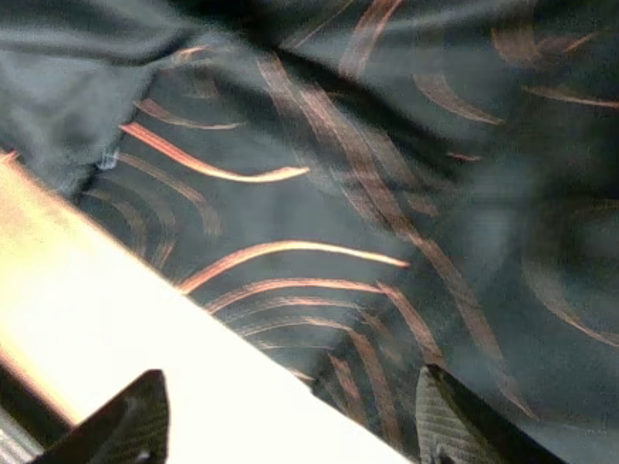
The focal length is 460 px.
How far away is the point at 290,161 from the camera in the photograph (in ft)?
0.476

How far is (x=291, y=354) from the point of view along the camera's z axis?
0.566 ft

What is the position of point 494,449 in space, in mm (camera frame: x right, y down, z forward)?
(25, 30, 63)

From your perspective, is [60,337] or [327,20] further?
[60,337]

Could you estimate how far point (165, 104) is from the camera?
15.8cm

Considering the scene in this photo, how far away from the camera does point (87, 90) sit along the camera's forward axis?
171 mm

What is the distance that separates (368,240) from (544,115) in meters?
0.058

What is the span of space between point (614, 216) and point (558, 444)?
7.2 centimetres

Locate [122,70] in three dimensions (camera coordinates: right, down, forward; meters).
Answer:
(-0.066, -0.058, 0.161)

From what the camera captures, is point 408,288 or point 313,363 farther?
point 313,363

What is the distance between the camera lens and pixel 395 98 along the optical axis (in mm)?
125

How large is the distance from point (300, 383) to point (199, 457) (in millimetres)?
85

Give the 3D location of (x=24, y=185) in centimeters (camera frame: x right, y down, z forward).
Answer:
(-13.3, -2.2, 20.8)

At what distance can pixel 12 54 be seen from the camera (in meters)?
0.182

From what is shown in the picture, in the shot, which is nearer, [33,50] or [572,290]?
[572,290]

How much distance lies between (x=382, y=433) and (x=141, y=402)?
113mm

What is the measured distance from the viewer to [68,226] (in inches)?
8.04

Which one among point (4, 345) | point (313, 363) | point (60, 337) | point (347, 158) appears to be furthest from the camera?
point (4, 345)

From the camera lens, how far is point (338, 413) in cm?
17.3

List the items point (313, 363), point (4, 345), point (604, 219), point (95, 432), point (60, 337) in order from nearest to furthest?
point (95, 432) < point (604, 219) < point (313, 363) < point (60, 337) < point (4, 345)

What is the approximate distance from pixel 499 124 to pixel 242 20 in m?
0.078

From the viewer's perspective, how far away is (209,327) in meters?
0.187
